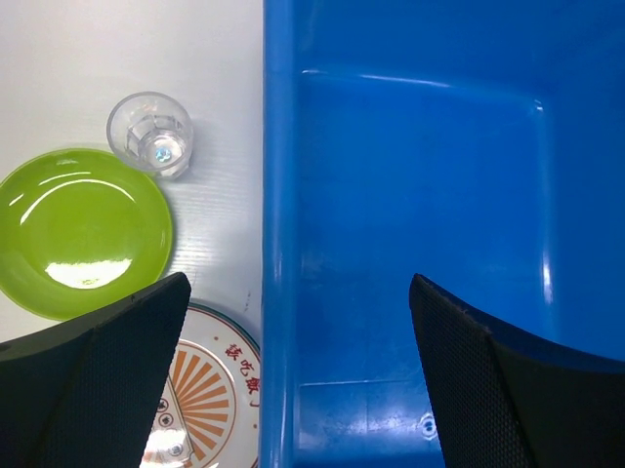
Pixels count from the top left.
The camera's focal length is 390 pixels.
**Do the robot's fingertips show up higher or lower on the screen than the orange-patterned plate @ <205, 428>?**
higher

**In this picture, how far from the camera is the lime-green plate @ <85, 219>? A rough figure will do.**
34 centimetres

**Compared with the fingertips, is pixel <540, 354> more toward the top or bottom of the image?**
bottom

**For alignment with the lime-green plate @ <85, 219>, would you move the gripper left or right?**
left

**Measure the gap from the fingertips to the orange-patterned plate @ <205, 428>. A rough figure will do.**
27 centimetres

